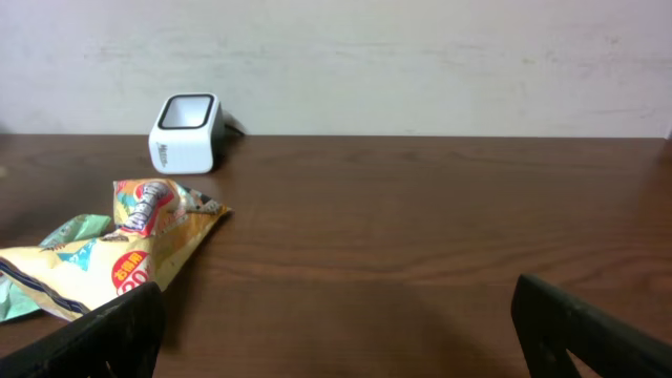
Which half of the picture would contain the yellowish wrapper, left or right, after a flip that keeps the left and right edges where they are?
left
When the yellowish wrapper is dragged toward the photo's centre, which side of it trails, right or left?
left
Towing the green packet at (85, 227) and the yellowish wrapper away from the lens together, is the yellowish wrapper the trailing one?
yes
